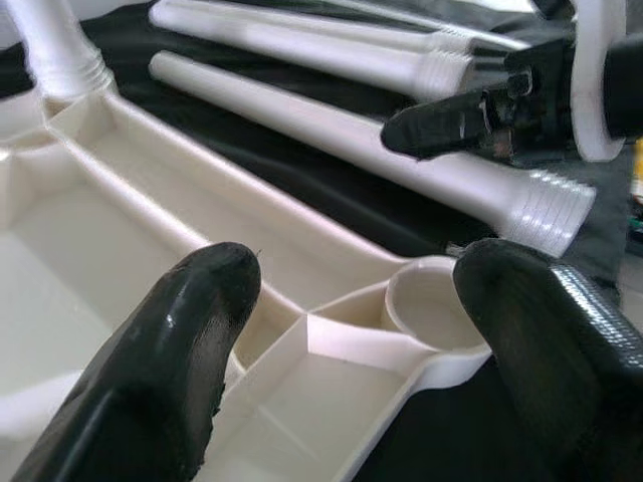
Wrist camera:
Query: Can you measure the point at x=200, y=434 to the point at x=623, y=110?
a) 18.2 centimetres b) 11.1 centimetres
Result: a
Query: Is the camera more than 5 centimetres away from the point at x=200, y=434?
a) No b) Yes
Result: b
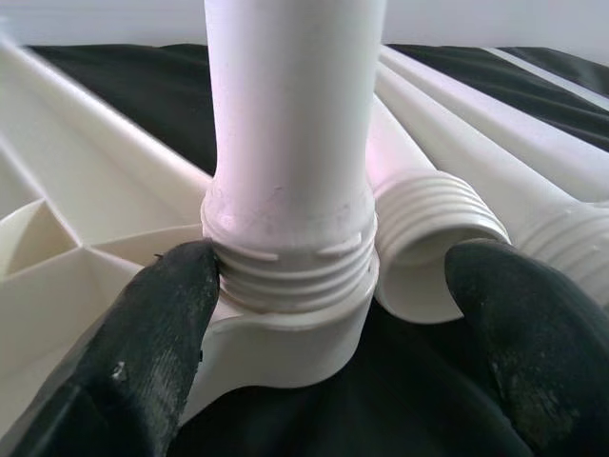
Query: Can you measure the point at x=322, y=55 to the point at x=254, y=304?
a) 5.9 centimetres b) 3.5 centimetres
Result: a
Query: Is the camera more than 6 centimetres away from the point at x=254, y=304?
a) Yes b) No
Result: a
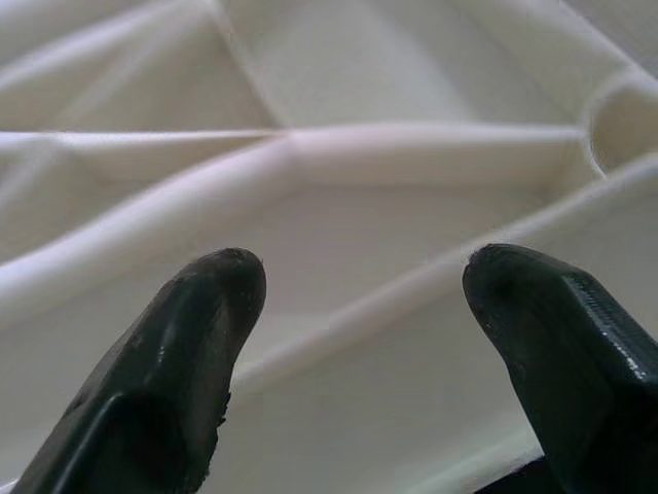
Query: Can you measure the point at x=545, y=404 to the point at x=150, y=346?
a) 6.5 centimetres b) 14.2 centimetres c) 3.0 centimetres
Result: a
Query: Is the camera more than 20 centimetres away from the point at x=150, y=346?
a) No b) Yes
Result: a
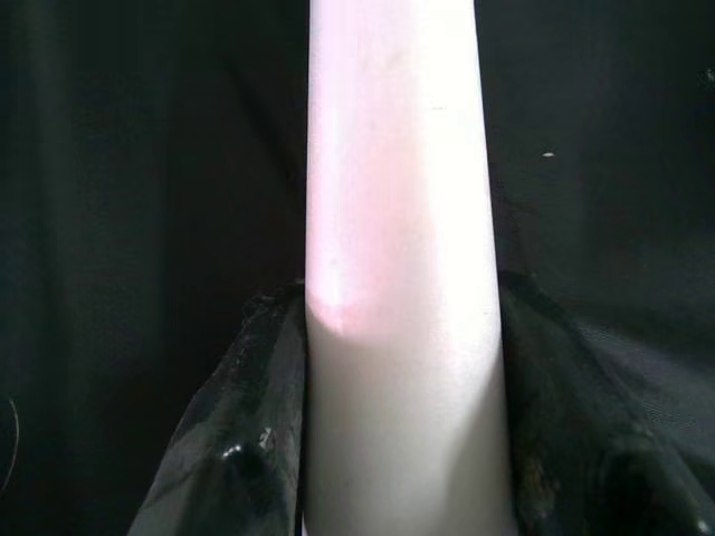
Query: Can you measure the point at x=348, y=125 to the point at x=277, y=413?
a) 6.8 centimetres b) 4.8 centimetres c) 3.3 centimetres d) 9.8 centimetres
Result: b
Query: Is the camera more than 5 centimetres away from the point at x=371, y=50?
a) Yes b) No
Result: a
